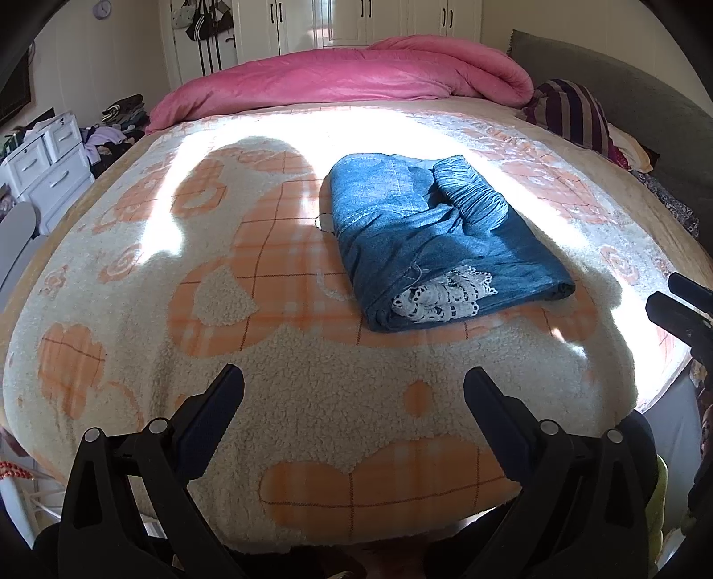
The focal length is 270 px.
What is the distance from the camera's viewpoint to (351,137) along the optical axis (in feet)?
1.343

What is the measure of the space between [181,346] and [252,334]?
5.5cm

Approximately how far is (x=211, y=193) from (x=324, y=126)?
284 mm

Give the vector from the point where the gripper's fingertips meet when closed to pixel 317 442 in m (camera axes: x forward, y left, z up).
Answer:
(0.002, 0.020, -0.047)

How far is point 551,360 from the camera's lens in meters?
0.155

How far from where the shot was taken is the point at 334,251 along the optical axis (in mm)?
223

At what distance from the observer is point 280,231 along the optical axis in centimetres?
24.2

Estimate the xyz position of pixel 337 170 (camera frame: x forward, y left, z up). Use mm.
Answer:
(224, 15, 108)

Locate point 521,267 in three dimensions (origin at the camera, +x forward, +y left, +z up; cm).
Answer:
(18.2, -13.0, 2.0)

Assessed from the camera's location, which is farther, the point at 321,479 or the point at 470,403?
the point at 321,479

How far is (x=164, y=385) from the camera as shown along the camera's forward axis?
0.465ft

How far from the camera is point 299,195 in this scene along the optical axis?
0.934 ft

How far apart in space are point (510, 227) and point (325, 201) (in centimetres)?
18.9

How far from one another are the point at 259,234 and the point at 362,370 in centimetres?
15.9

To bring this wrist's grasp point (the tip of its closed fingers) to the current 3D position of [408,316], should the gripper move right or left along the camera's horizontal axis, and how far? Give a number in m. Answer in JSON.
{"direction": "right", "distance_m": 0.033}

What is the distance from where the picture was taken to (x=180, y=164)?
1.243ft

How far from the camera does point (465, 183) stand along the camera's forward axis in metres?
0.202

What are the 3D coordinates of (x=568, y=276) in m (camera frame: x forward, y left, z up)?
(0.176, -0.179, 0.013)

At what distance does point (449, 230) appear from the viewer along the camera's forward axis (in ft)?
0.534

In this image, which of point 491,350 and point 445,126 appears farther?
point 445,126

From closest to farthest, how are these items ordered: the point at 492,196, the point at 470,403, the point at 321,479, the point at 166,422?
1. the point at 166,422
2. the point at 470,403
3. the point at 321,479
4. the point at 492,196

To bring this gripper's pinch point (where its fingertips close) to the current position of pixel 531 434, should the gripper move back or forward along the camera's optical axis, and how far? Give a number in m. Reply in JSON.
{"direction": "back", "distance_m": 0.070}

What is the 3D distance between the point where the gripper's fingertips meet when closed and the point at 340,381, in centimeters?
3.0

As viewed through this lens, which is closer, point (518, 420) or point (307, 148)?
point (518, 420)

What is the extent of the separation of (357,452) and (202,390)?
100mm

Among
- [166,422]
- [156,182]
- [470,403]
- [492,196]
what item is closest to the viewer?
[166,422]

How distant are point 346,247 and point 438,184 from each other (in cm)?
10.5
